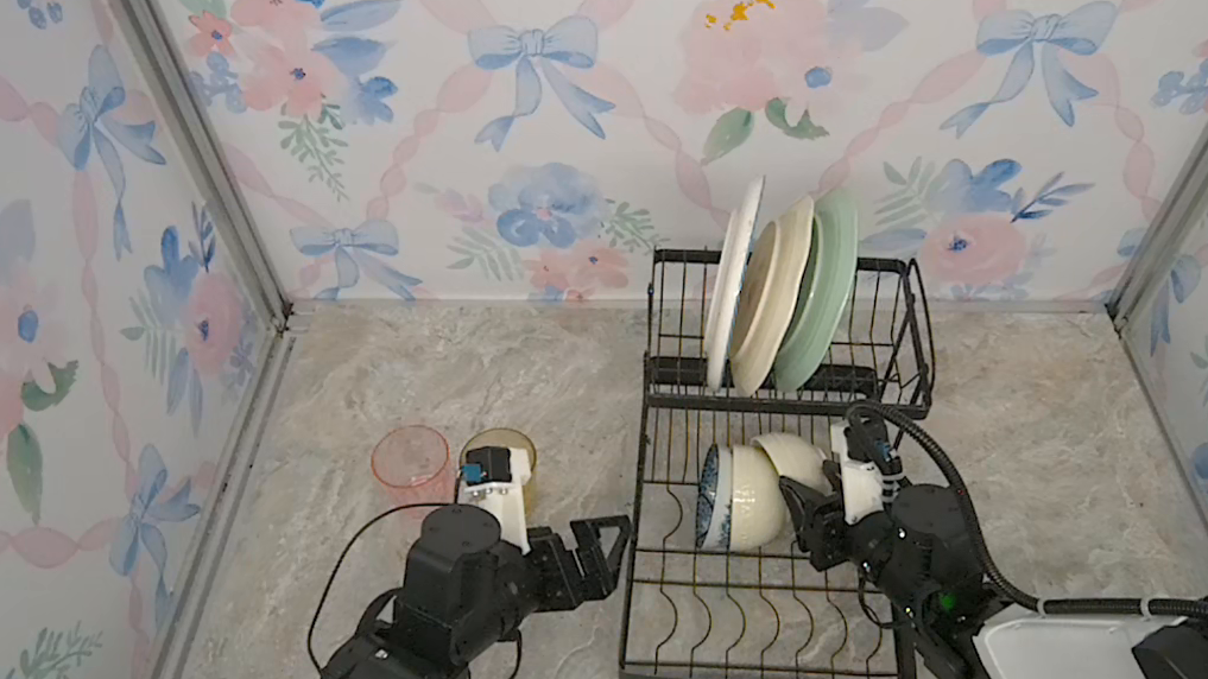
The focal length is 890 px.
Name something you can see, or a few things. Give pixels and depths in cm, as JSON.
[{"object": "blue floral bowl", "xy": [713, 513], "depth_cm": 90.6}]
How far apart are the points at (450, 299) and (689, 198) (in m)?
0.37
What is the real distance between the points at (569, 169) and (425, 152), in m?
0.17
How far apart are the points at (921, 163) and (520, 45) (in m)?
0.50
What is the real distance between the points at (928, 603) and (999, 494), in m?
0.38
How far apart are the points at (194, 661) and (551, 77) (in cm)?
73.9
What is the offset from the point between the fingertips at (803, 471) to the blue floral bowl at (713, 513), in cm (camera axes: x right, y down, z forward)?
-9.4, 4.2, -0.9
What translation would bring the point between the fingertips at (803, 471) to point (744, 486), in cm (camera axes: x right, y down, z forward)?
-6.2, 1.4, -1.2
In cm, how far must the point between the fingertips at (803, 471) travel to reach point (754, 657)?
19.5
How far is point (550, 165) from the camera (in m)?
1.10
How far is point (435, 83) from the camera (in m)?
1.01
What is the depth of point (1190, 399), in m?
1.12
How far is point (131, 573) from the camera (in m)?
0.93
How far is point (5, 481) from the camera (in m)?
0.73
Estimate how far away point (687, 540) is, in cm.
98.8
